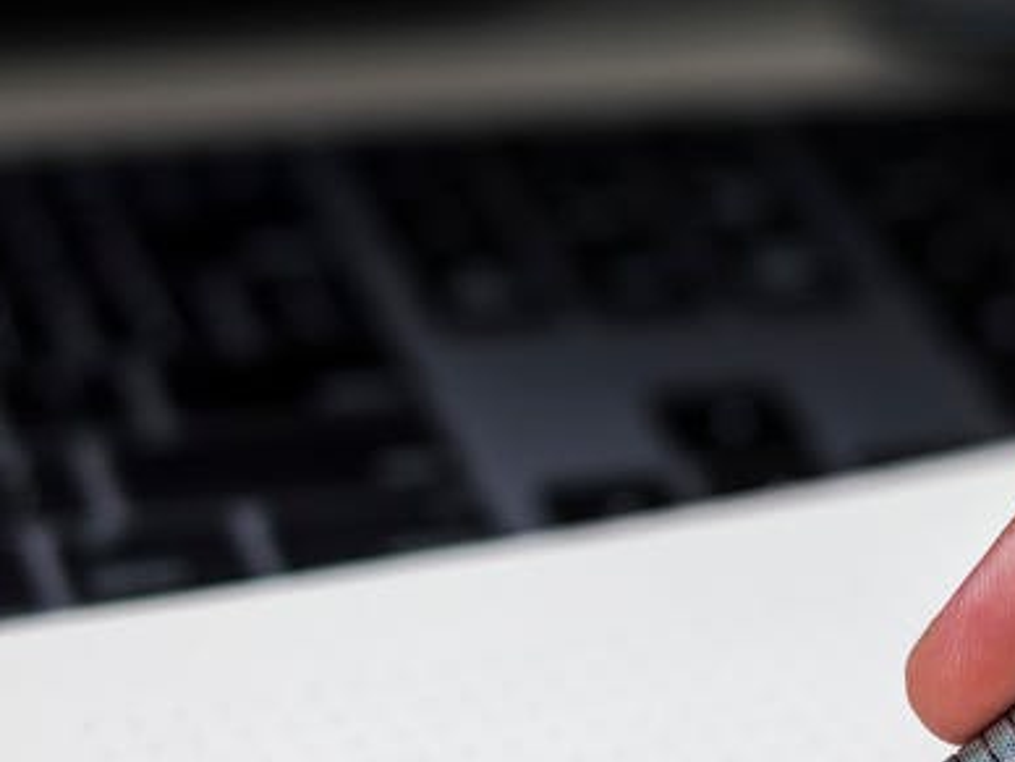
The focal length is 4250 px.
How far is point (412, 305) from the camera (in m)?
0.50
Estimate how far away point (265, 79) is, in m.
0.60
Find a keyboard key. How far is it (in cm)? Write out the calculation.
Location: (278, 459)
Endpoints: (116, 470), (440, 446)
Size in the image = √((440 − 116)² + (470 − 446)²) = 325 px
Actual size ≈ 3.6 cm
Distance = focal length × actual size / size in the image = 4250 × 3.6 / 325 = 47.1 cm
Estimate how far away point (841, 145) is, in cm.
54.3
